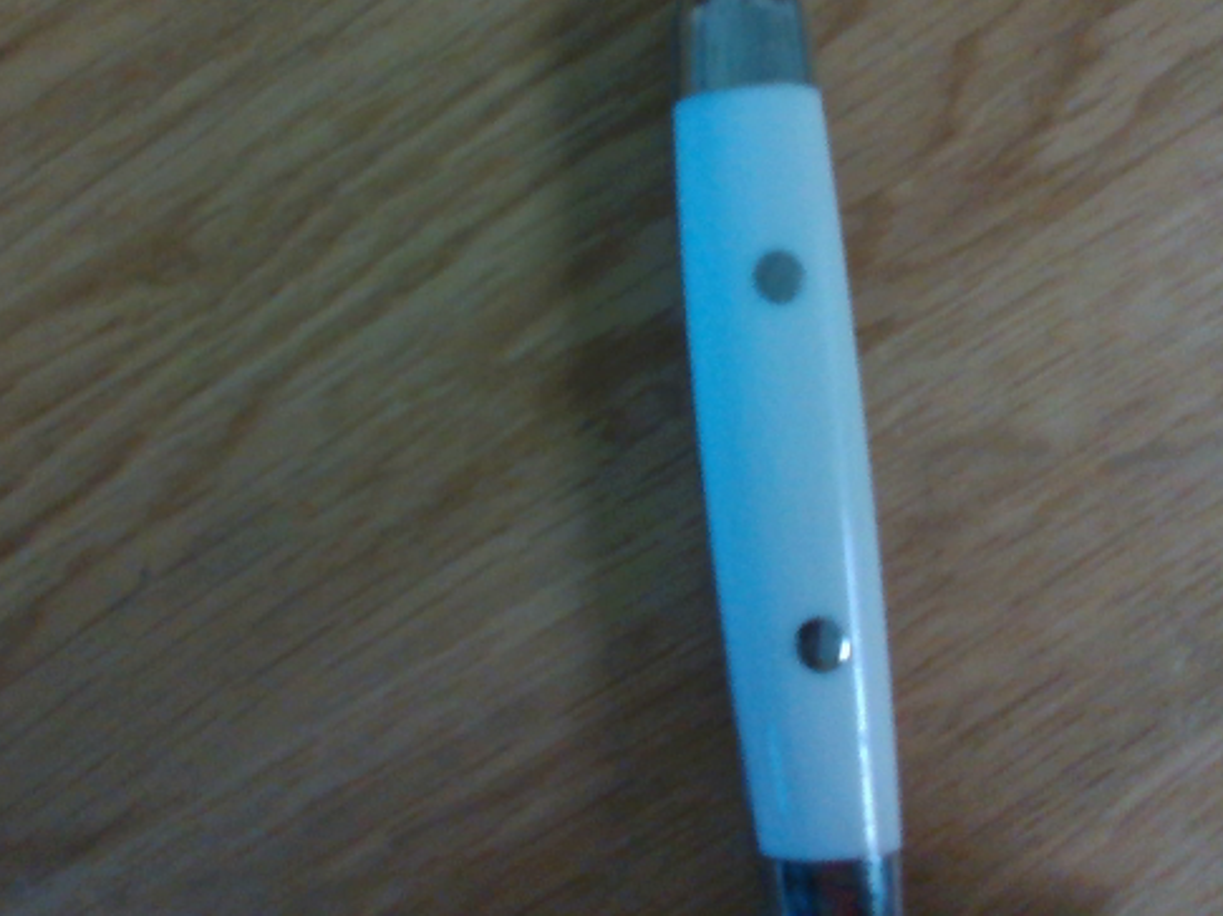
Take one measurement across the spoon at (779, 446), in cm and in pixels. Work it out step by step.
Physical size ≈ 1.5 cm
Opposite edges: (700, 456), (865, 437)
Size in pixels = √((865 − 700)² + (456 − 437)²) = 166 px
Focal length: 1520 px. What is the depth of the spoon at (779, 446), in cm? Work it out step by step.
Distance = focal length × physical size ÷ size in pixels = 1520 × 1.5 ÷ 166 = 13.7 cm
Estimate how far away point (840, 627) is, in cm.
14.3
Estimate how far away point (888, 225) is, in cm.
15.9
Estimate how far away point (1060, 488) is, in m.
0.16
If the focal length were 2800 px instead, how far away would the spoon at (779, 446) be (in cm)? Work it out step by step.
Distance = focal length × physical size ÷ size in pixels = 2800 × 1.5 ÷ 166 = 25.3 cm
